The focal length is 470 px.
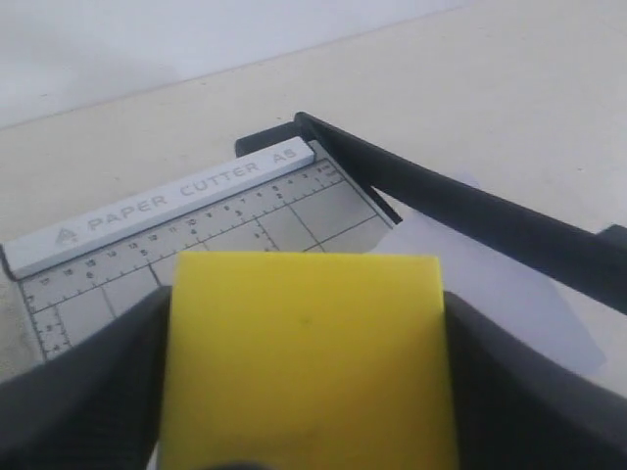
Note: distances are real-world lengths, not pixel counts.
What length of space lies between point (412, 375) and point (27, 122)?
341 millimetres

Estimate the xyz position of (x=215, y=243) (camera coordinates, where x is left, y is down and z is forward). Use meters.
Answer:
(0.046, 0.015, 0.237)

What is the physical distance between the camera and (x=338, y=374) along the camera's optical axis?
95 millimetres

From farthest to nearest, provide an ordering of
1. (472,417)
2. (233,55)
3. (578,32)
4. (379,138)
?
(578,32)
(233,55)
(379,138)
(472,417)

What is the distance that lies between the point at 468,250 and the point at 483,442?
0.15 m

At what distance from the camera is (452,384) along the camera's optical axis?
96mm

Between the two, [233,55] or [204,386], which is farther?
[233,55]

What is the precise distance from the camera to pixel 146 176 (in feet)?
1.03

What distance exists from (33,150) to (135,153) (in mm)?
67

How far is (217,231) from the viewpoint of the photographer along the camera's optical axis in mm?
241

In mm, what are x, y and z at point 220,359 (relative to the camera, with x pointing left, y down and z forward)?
(17, 29, 94)

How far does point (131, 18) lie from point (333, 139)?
0.17 m

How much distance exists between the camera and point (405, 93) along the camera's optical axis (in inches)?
15.51

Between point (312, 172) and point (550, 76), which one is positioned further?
point (550, 76)

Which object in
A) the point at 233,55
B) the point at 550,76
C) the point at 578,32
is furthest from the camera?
the point at 578,32

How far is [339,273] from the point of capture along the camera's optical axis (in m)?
0.10

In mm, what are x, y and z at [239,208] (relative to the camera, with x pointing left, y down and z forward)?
(36, -3, 252)

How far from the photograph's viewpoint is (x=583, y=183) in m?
0.34

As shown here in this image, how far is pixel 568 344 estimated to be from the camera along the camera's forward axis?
197mm

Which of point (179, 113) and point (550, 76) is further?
point (550, 76)

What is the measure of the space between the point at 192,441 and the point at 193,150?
0.27 meters

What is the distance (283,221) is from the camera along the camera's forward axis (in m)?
0.25

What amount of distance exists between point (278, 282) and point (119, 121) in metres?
0.29
